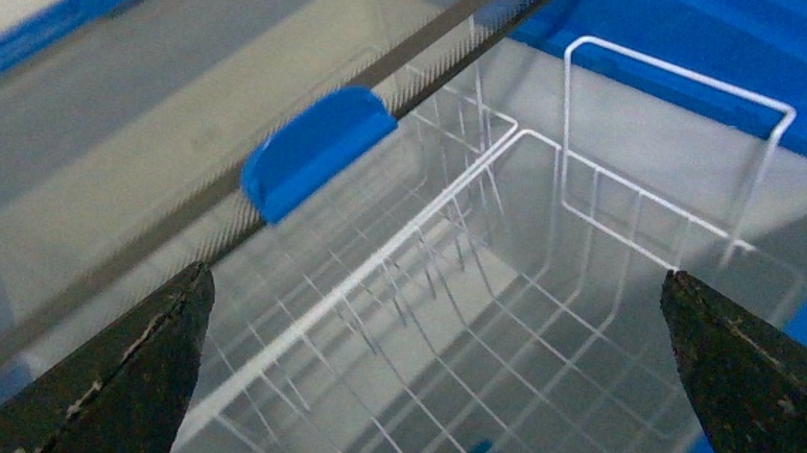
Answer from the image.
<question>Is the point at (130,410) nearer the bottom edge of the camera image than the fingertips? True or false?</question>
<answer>true</answer>
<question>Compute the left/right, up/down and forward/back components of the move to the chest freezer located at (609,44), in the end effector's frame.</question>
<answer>0.139 meters right / 0.044 meters down / 0.283 meters forward</answer>
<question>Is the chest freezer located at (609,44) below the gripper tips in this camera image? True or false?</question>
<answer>false</answer>
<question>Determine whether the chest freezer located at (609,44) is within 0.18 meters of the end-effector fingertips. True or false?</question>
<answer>false</answer>
